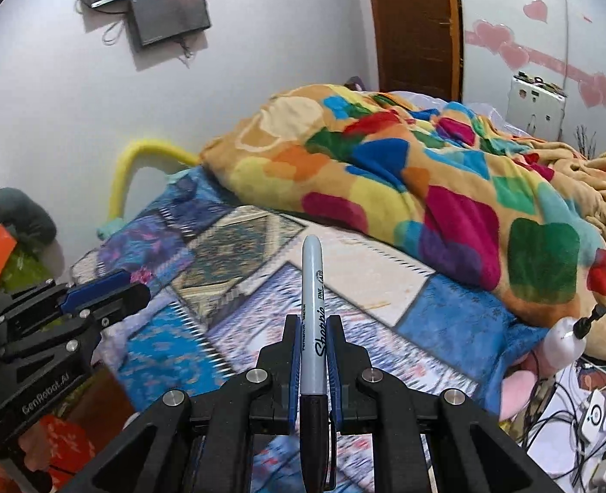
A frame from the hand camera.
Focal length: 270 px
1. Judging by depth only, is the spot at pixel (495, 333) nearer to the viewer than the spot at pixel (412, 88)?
Yes
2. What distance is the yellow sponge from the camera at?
I can't answer that: there isn't a yellow sponge in the photo.
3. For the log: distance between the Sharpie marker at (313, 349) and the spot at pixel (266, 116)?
It's about 72.9 cm.
